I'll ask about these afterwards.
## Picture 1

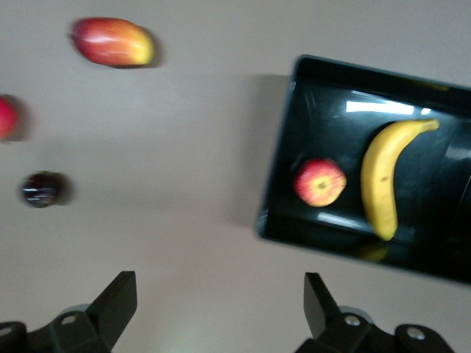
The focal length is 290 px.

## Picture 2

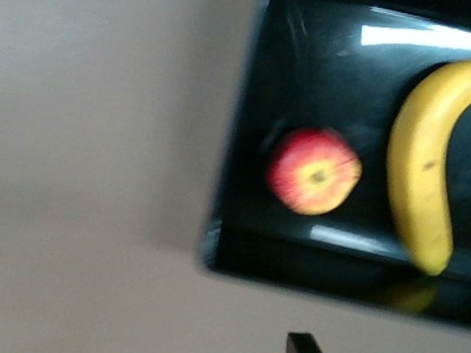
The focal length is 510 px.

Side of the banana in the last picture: right.
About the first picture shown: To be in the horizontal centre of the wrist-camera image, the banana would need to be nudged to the left.
